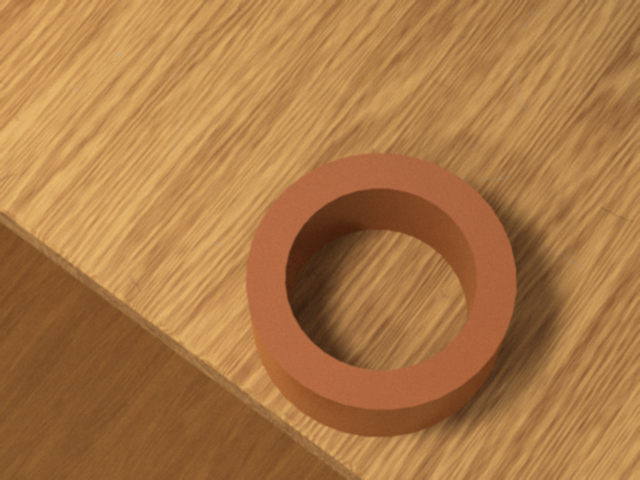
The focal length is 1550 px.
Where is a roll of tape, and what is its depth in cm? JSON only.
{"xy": [396, 208], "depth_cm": 64.5}
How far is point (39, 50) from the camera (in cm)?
70.2
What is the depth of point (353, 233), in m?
0.670
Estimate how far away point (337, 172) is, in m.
0.628
